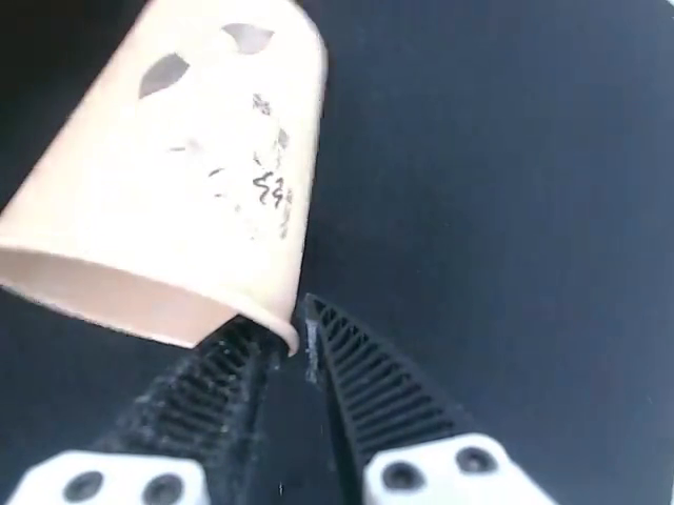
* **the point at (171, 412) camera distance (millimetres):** 92
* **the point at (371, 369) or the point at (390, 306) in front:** point at (371, 369)
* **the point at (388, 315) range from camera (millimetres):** 231
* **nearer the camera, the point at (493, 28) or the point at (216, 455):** point at (216, 455)
